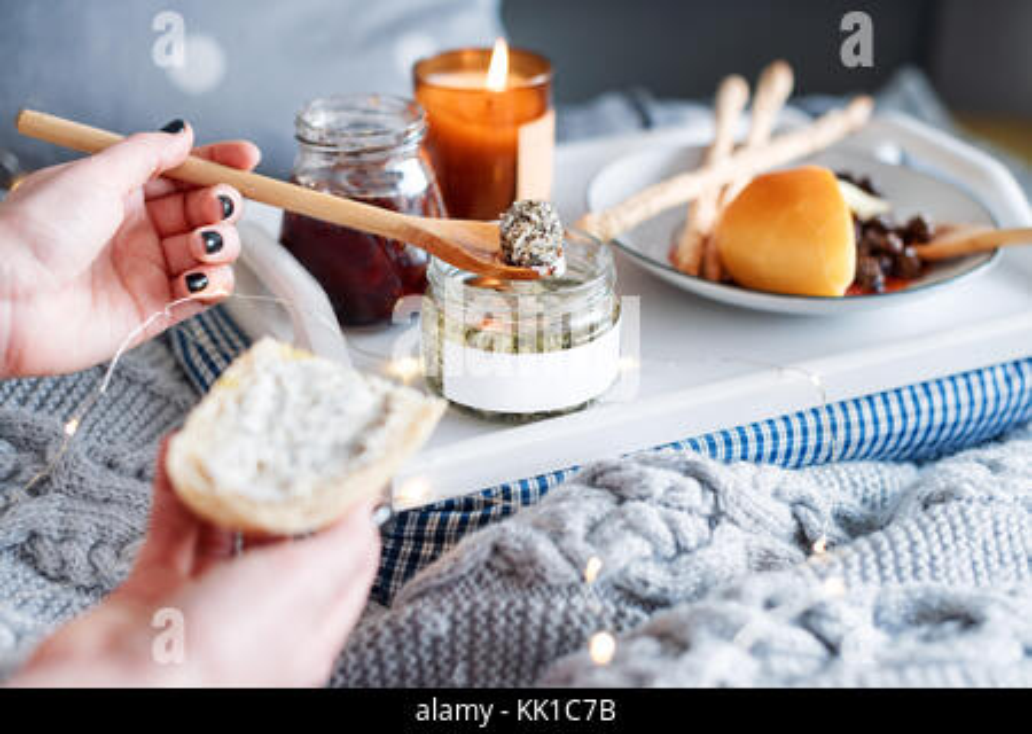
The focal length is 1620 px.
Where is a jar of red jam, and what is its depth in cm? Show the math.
Position in the image: (370, 177)
Opposite edges: (363, 95), (363, 324)
Size in the image = 324 - 95 = 229 px
Physical size ~ 10.5 cm
Distance from the camera = focal length * physical size / size in the image = 1620 * 10.5 / 229 = 74.3 cm
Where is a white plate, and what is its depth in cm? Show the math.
Position in the image: (849, 161)
Opposite edges: (588, 202), (996, 253)
Size in the image = sqrt((996 - 588)**2 + (253 - 202)**2) = 411 px
Physical size ~ 22.3 cm
Distance from the camera = focal length * physical size / size in the image = 1620 * 22.3 / 411 = 87.9 cm
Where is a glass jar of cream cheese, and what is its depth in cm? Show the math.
Position in the image: (524, 336)
Opposite edges: (423, 356), (618, 317)
Size in the image = sqrt((618 - 423)**2 + (356 - 317)**2) = 199 px
Physical size ~ 8.3 cm
Distance from the camera = focal length * physical size / size in the image = 1620 * 8.3 / 199 = 67.6 cm
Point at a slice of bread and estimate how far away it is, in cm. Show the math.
Position in the image: (294, 441)
Opposite edges: (168, 471), (443, 407)
Size in the image = sqrt((443 - 168)**2 + (471 - 407)**2) = 282 px
Physical size ~ 9.8 cm
Distance from the camera = focal length * physical size / size in the image = 1620 * 9.8 / 282 = 56.3 cm
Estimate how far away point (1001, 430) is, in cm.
78.9
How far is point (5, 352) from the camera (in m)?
0.68
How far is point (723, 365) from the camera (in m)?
0.74
